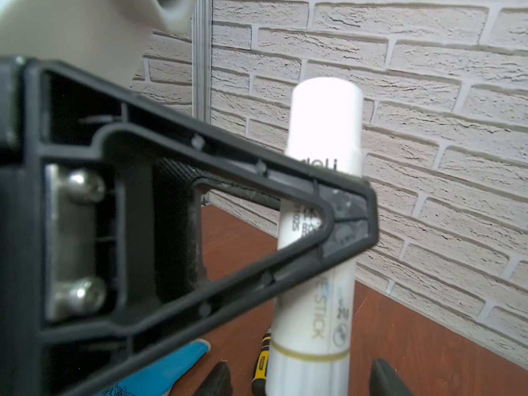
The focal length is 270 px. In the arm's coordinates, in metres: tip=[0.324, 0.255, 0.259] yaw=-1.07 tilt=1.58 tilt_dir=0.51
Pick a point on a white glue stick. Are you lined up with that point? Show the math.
White glue stick: pixel (318, 320)
Going straight down, the gripper lands at: (297, 374)
Gap right in the picture ≈ 0.001 m
Gap up in the picture ≈ -0.009 m, ignoring height (the point only appears above the landing spot because of the viewpoint)
Picture right, in the arm's axes = (cos(yaw), sin(yaw)) = (cos(-1.07), sin(-1.07)) = (0.480, -0.877)
Picture up, in the arm's axes = (-sin(yaw), cos(yaw)) = (0.877, 0.480)
Move = gap right × picture right + gap up × picture up = 0.001 × (0.480, -0.877) + (-0.009) × (0.877, 0.480) = (-0.007, -0.005) m
New position = tip + move = (0.324, 0.255) + (-0.007, -0.005) = (0.317, 0.250) m
Length of the move = √((-0.007)² + (-0.005)²) = 0.009 m
Lined up (within 0.02 m)? 0.009 < 0.02, so yes
